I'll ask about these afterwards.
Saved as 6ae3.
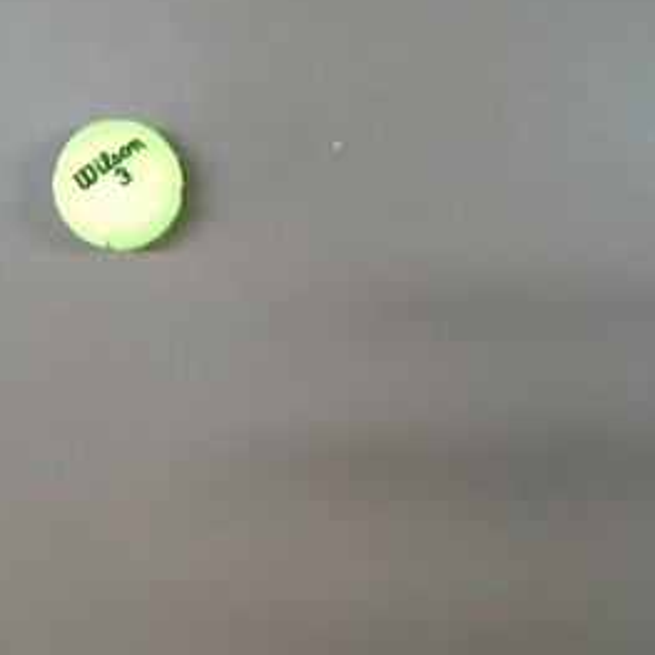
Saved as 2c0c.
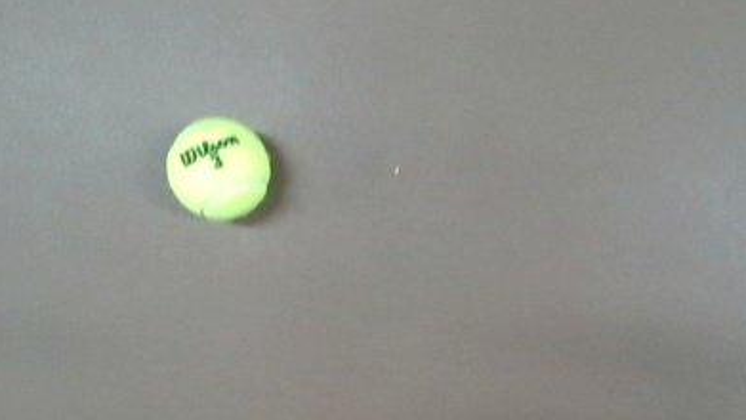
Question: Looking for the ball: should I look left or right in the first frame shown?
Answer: left

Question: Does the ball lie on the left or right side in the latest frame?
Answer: left

